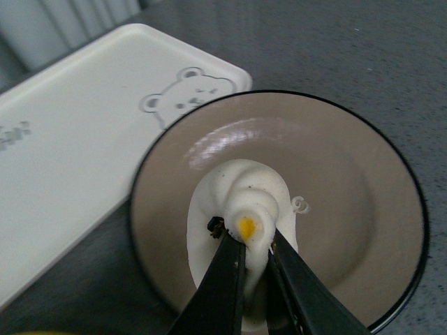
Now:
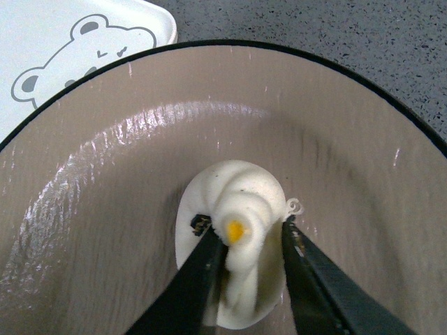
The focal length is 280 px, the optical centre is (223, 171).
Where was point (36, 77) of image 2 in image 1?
[156, 99]
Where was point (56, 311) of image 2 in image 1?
hidden
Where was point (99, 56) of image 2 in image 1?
[198, 91]
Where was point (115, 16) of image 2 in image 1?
[208, 69]
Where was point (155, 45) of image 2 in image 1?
[235, 89]
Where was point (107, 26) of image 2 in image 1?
[203, 75]
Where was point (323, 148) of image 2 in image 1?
[339, 149]
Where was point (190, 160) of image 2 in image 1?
[265, 151]
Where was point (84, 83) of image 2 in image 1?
[213, 104]
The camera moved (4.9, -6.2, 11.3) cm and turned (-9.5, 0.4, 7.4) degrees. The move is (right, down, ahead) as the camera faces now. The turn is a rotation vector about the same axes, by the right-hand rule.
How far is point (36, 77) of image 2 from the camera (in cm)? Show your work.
Match in image 1: (156, 99)
Lens distortion: small
Without the rotation = (156, 99) rotated by (9.5, -0.4, -7.4) degrees = (138, 57)
Parallax in x = 138 − 36 = 102 px
Pixels from centre = 138 − 223 = -85 px
Depth = (focal length × move right − pixels from centre × move ahead) ÷ parallax = (280 × 4.9 − (-85) × 11.3) ÷ 102 = (1372 − (-960.5)) ÷ 102 = 2332.5 ÷ 102 = 22.9 cm
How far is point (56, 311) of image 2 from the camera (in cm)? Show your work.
Match in image 1: hidden, so can't triangulate
Estimated depth ≈ 12.2 cm
